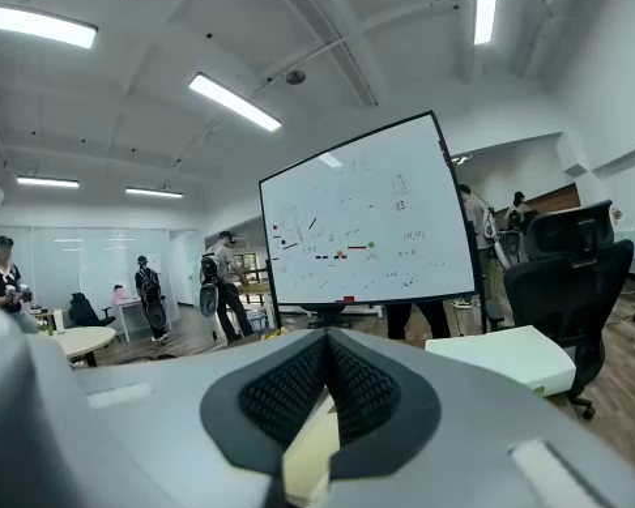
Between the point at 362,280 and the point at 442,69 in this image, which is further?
the point at 442,69

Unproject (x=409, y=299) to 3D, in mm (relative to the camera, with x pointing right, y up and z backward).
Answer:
(441, -227, -889)

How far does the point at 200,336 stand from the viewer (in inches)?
124.40

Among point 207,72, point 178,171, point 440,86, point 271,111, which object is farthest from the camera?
point 178,171

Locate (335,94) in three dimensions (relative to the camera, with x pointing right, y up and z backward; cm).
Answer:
(25.3, 252.8, -255.7)

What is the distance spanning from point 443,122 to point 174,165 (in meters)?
5.272

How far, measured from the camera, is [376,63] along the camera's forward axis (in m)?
1.853

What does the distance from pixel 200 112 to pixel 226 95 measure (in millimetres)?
1626

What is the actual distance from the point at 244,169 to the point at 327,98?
2.421 m

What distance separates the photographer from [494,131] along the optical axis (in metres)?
1.777

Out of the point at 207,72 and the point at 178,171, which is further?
the point at 178,171

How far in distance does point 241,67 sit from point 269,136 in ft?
5.530

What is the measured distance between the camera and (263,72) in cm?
199.3

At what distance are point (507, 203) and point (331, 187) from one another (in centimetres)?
435.8

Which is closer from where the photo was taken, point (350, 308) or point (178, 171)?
point (350, 308)

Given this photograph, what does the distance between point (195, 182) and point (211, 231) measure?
1455 millimetres

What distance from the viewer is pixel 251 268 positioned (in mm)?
4699

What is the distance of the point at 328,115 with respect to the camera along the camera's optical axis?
302.4 centimetres

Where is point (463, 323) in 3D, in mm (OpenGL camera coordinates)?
(1734, -872, -1987)

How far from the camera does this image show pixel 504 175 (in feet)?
9.619

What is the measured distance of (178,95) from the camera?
6.704 feet

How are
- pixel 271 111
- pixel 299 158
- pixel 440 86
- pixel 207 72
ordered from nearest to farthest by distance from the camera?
pixel 207 72 < pixel 440 86 < pixel 271 111 < pixel 299 158

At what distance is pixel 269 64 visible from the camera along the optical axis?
187.4cm
